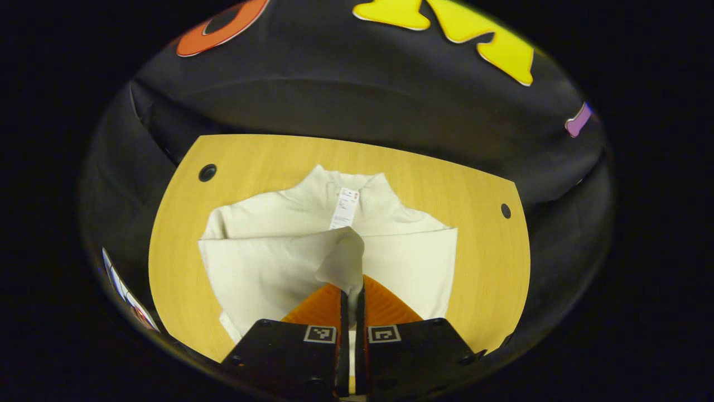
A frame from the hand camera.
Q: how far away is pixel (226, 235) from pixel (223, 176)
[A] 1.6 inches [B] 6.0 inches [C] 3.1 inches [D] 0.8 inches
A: B
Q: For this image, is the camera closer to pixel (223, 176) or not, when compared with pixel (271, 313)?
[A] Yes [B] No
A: B
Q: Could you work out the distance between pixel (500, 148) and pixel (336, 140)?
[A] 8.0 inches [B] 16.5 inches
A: B
